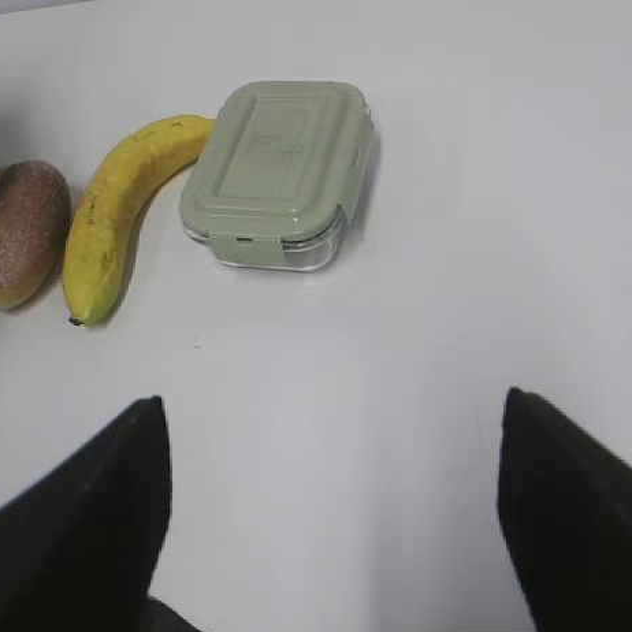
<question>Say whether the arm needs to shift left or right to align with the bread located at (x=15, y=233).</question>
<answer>My answer: left.</answer>
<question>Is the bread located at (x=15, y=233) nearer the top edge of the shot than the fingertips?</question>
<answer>Yes.</answer>
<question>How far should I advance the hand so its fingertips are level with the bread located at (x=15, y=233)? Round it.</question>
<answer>It's 32 cm.</answer>
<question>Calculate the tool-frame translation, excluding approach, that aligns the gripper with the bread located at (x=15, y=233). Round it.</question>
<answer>Go 20 cm left and 6 cm down.</answer>
